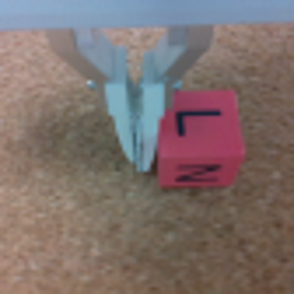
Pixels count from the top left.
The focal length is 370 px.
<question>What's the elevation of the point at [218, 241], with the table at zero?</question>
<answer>Around 0 mm.</answer>
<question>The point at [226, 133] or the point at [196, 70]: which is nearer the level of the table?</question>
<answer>The point at [196, 70].</answer>
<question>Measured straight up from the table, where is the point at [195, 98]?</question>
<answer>Around 25 mm.</answer>
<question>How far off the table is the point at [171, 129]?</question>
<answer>Around 24 mm.</answer>
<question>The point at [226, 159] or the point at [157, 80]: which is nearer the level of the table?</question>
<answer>The point at [226, 159].</answer>
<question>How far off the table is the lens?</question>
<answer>Around 171 mm.</answer>
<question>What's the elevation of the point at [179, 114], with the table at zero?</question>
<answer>Around 24 mm.</answer>
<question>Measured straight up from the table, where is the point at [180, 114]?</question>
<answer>Around 24 mm.</answer>
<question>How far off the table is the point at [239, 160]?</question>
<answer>Around 17 mm.</answer>
